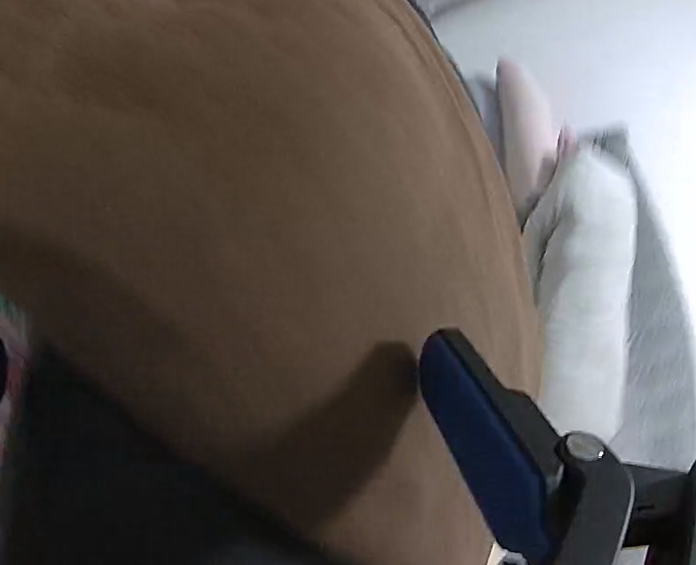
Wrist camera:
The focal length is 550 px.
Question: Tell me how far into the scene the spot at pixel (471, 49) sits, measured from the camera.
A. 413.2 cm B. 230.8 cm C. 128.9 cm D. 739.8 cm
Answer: B. 230.8 cm

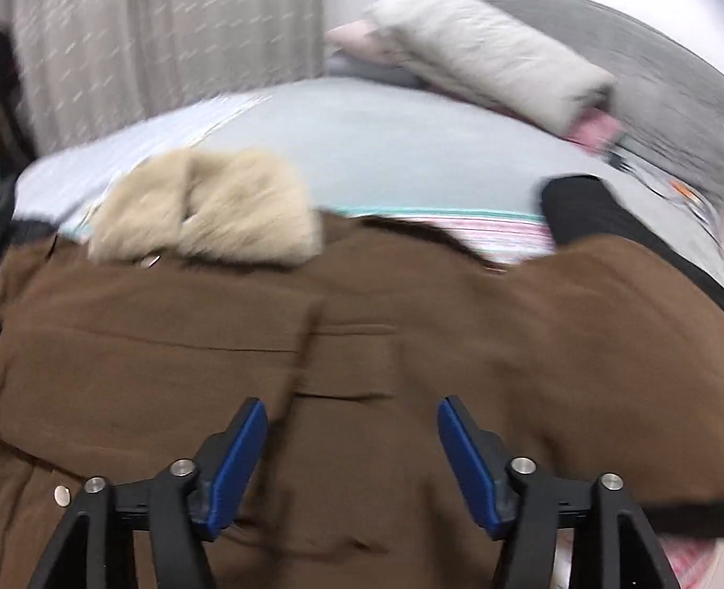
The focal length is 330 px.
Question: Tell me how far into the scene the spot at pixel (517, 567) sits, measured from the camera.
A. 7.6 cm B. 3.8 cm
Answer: B. 3.8 cm

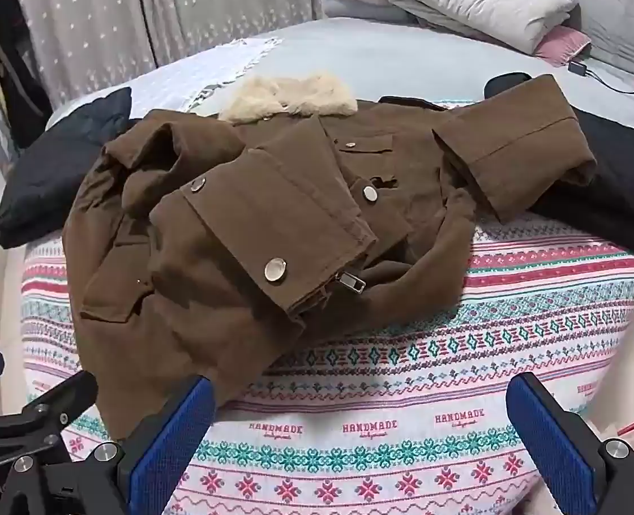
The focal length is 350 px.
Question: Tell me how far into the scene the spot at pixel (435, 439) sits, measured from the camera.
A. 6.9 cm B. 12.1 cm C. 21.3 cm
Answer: C. 21.3 cm

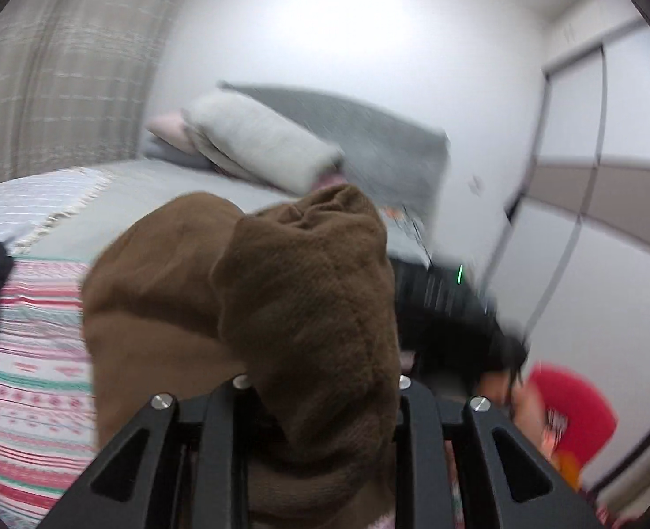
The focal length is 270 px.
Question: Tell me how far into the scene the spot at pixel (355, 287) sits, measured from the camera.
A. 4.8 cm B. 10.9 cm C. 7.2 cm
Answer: C. 7.2 cm

